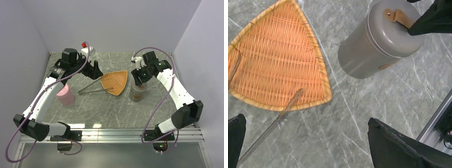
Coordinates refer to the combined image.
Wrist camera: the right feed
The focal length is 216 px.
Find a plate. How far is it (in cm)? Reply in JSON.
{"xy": [275, 56], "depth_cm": 45.5}
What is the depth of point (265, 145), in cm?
42.3
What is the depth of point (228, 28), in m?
0.448
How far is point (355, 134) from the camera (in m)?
0.477
